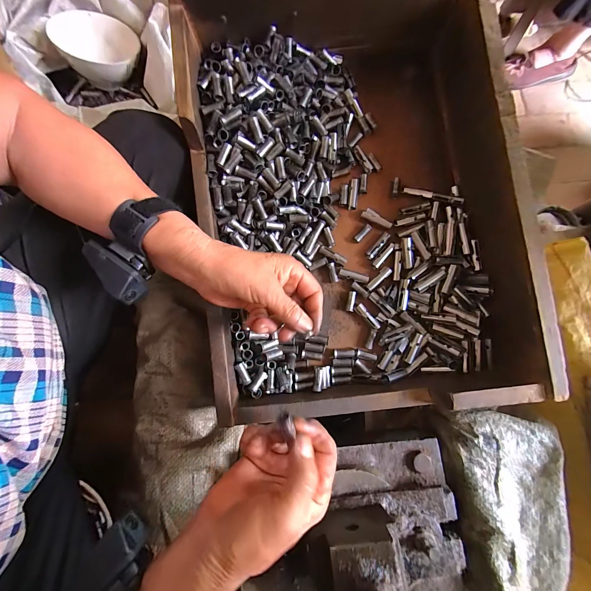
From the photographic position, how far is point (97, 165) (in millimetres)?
252

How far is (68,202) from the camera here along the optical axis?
0.867ft

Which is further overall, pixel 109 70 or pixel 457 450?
pixel 109 70

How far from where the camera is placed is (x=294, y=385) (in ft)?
1.088

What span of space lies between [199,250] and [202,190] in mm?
106

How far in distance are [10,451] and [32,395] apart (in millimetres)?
46

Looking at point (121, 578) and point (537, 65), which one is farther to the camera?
point (537, 65)

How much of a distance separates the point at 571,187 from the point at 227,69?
1.083 metres

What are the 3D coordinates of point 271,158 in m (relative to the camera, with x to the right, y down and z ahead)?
(-0.027, -0.155, 0.325)

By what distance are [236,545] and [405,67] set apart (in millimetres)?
542

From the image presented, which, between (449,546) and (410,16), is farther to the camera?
(410,16)

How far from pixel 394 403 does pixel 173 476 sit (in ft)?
0.806

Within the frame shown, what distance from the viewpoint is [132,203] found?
25.3cm

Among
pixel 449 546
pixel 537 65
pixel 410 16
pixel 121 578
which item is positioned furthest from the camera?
pixel 537 65

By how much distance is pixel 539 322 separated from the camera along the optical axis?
0.270 metres

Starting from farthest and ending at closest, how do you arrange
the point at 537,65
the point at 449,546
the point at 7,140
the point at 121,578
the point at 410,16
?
the point at 537,65
the point at 410,16
the point at 449,546
the point at 7,140
the point at 121,578

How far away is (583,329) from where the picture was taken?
1.267 ft

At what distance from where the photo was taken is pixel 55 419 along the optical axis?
310 millimetres

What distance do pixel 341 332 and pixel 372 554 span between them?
204 millimetres

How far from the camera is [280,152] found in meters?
0.327

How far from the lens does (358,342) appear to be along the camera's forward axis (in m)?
0.353

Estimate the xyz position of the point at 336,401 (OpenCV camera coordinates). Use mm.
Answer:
(42, 110, 297)

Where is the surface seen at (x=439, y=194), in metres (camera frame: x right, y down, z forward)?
(0.180, -0.126, 0.357)
